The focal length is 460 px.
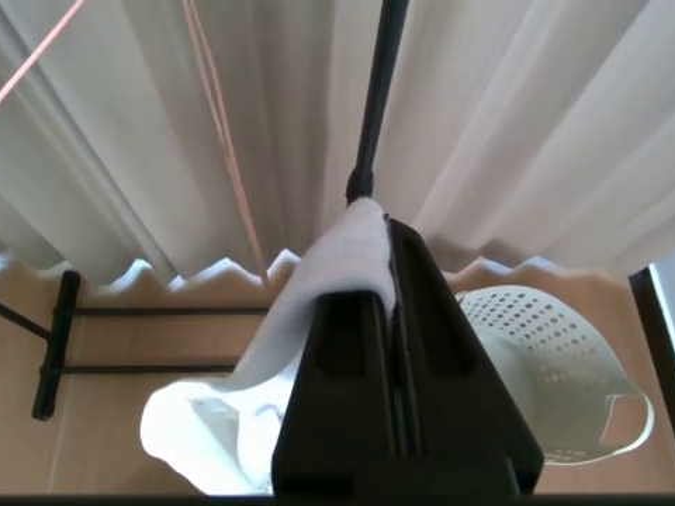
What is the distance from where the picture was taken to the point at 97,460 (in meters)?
1.095

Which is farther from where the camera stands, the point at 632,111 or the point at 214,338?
the point at 214,338

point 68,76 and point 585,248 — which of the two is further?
point 585,248

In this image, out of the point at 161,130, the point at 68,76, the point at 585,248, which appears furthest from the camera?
the point at 585,248

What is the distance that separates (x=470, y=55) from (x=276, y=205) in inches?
22.21

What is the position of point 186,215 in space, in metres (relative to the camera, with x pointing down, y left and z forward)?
(-0.085, 0.343, 1.039)

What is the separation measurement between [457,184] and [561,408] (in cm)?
59.8

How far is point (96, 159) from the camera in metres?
0.777

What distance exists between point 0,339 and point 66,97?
870mm

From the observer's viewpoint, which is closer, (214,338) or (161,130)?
(161,130)

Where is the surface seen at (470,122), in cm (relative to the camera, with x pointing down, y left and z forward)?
(-21.7, -22.3, 75.2)

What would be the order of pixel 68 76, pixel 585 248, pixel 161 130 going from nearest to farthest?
1. pixel 68 76
2. pixel 161 130
3. pixel 585 248

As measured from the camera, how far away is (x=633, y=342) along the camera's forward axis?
50.37 inches

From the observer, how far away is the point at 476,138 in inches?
30.97

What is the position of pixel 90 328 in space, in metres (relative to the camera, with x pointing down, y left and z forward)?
(0.206, 0.675, 1.245)

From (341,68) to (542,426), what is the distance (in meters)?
0.958

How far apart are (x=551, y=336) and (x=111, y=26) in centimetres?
108.8

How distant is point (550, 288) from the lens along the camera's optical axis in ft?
4.391

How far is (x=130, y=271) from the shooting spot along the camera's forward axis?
1310mm

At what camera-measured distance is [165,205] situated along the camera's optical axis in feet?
3.160

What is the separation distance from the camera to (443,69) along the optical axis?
65.9 cm

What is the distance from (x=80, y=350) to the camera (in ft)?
3.991

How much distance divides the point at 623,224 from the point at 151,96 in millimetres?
1074
